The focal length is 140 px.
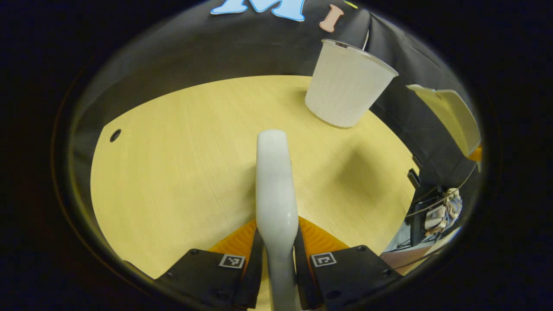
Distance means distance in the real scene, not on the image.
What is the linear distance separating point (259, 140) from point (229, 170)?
0.381ft

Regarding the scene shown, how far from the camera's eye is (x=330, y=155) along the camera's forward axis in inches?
12.59

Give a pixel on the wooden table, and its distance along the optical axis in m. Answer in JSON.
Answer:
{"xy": [173, 164], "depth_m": 0.214}

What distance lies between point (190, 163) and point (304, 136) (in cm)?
26.8

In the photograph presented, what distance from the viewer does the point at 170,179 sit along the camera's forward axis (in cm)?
19.6

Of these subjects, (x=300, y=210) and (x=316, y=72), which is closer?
(x=300, y=210)

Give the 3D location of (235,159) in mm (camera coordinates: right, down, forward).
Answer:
(-83, 2, 256)

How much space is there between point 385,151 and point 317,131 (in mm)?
287

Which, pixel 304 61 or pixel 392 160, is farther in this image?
pixel 304 61

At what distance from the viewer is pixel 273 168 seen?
135 mm

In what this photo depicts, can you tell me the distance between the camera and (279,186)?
126mm

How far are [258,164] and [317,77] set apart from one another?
36.7cm

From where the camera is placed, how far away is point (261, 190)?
0.13 m

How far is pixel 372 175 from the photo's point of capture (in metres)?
0.31

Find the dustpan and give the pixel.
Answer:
(453,114)

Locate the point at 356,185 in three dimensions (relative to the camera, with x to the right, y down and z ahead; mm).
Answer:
(175, 72, 280)

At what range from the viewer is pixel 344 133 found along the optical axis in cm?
39.5

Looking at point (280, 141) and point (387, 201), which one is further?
point (387, 201)

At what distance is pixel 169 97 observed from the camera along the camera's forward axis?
0.34m

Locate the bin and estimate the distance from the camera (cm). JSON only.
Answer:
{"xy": [345, 86], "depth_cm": 29.1}
